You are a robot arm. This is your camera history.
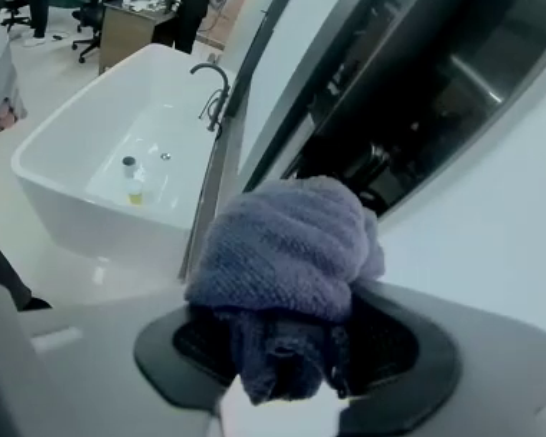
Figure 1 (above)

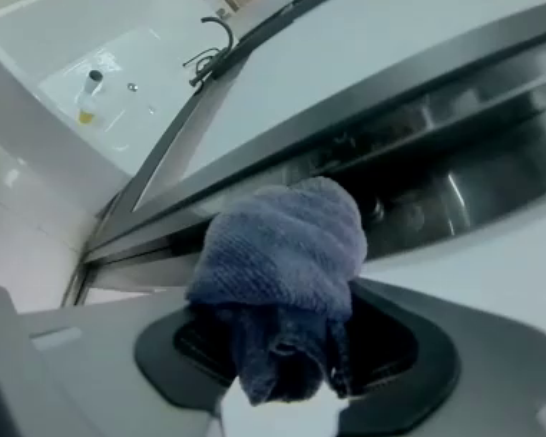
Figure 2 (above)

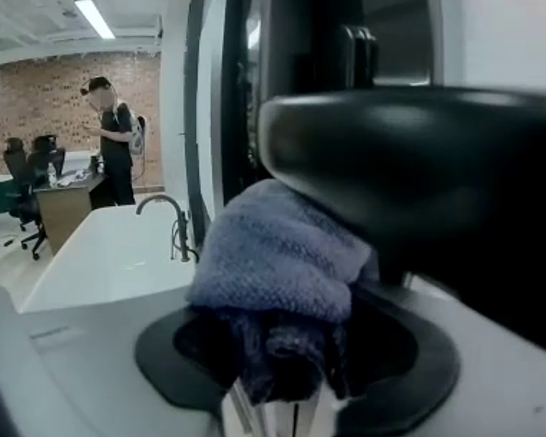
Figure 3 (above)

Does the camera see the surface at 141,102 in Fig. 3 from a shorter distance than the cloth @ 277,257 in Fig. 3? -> No
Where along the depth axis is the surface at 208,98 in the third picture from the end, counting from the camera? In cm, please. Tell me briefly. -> Maybe 149.7 cm.
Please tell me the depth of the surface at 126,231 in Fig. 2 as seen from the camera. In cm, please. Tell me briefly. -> Looks like 49.8 cm.
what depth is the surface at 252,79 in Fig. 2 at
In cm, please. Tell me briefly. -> Close to 84.1 cm.
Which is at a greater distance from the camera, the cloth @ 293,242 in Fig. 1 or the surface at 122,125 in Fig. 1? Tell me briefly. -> It would be the surface at 122,125 in Fig. 1.
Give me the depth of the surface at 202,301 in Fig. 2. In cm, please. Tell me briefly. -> About 8.1 cm.
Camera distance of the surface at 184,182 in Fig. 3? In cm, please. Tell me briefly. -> Depth: 256.7 cm.
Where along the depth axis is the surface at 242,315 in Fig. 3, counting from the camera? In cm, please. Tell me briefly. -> That's 8.0 cm.
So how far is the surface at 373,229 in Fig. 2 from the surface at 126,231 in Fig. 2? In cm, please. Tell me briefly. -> approx 55.1 cm
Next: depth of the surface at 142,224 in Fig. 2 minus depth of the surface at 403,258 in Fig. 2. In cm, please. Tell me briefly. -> The surface at 142,224 in Fig. 2 sits 28.5 cm further back.
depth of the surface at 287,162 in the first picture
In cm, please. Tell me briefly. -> Close to 21.5 cm.
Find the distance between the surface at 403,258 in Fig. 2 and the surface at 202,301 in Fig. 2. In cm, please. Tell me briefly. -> I'd say 15.6 cm.
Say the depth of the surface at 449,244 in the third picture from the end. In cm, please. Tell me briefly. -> Roughly 10.1 cm.
